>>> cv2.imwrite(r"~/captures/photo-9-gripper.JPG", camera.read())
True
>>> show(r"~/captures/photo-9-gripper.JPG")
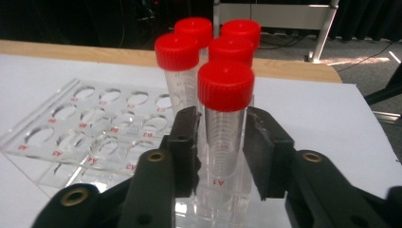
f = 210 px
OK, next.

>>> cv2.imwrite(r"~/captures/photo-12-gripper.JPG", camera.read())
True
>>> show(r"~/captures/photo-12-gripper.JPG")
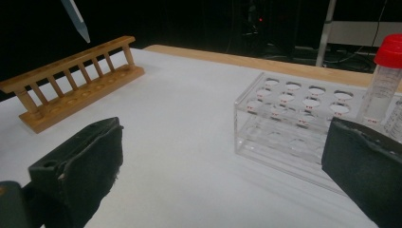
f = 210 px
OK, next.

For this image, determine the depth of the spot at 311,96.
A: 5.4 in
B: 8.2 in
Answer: B: 8.2 in
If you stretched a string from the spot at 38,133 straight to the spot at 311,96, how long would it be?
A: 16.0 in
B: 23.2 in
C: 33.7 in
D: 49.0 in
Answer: A: 16.0 in
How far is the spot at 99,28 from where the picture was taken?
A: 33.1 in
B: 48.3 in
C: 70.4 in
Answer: B: 48.3 in
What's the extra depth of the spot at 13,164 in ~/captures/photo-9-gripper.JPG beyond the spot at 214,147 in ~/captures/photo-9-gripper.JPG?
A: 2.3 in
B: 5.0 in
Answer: B: 5.0 in
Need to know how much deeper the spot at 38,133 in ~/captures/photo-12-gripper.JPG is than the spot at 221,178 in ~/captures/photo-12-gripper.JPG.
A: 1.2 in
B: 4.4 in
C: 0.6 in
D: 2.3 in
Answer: B: 4.4 in
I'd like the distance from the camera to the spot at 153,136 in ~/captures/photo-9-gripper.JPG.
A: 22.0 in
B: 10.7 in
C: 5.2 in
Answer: C: 5.2 in
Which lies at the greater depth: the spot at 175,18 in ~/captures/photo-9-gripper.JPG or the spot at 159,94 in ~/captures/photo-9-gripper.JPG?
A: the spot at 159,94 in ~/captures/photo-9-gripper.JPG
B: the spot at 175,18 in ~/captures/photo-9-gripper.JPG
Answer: B: the spot at 175,18 in ~/captures/photo-9-gripper.JPG
